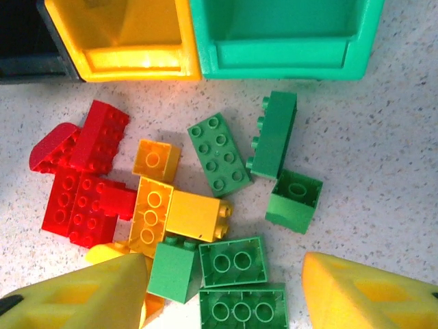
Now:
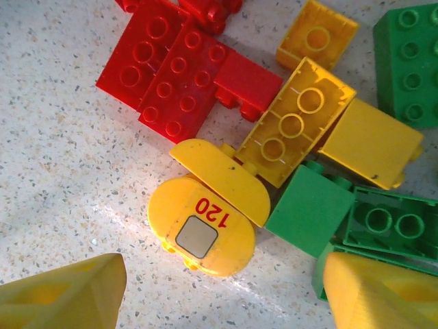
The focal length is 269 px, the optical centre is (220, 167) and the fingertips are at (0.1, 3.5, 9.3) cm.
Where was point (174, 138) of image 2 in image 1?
[89, 247]
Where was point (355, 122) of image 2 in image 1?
[179, 205]
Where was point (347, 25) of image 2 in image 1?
[165, 146]
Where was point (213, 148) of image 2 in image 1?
[106, 248]
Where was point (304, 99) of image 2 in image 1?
[151, 199]
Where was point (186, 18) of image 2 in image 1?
[81, 173]
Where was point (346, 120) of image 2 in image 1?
[173, 205]
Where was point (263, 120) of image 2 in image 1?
[134, 219]
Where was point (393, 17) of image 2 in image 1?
[189, 132]
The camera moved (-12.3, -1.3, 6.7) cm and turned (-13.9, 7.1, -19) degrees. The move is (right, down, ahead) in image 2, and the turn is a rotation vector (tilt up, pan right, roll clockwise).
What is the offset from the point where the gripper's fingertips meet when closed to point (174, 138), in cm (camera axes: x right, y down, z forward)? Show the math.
Same point in image 1: (89, 247)
Lens distortion: small
Corrected for the turn = (89, 247) rotated by (13.9, -7.1, 19) degrees = (39, 130)
Parallax in x = 39 - 174 = -135 px
Pixels from centre = 39 - 220 = -181 px
Depth = (focal length * move right - pixels from centre * move ahead) / parallax = (269 * (-12.3) - (-181) * 6.7) / (-135) = (-3308.7 - (-1212.7)) / (-135) = -2096 / (-135) = 15.5 cm
Right of the camera = (x - centre x) * depth / focal length = (174 - 220) * 15.5 / 269 = -2.7 cm
Down from the camera = (y - centre y) * depth / focal length = (138 - 167) * 15.5 / 269 = -1.7 cm
Offset = (right, down, depth) - fingertips = (-2.7, -1.7, 15.5) - (0.1, 3.5, 9.3) = (-2.8, -5.2, 6.2) cm
Would closing now pinch that exact spot? no
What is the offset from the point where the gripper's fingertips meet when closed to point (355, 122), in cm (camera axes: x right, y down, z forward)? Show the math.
Same point in image 1: (179, 205)
Lens distortion: small
Corrected for the turn = (179, 205) rotated by (13.9, -7.1, 19) degrees = (145, 119)
Parallax in x = 145 - 355 = -210 px
Pixels from centre = 145 - 220 = -75 px
Depth = (focal length * move right - pixels from centre * move ahead) / parallax = (269 * (-12.3) - (-75) * 6.7) / (-210) = (-3308.7 - (-502.5)) / (-210) = -2806.2 / (-210) = 13.4 cm
Right of the camera = (x - centre x) * depth / focal length = (355 - 220) * 13.4 / 269 = 6.7 cm
Down from the camera = (y - centre y) * depth / focal length = (122 - 167) * 13.4 / 269 = -2.2 cm
Offset = (right, down, depth) - fingertips = (6.7, -2.2, 13.4) - (0.1, 3.5, 9.3) = (6.6, -5.7, 4.1) cm
Would closing now pinch that exact spot? no
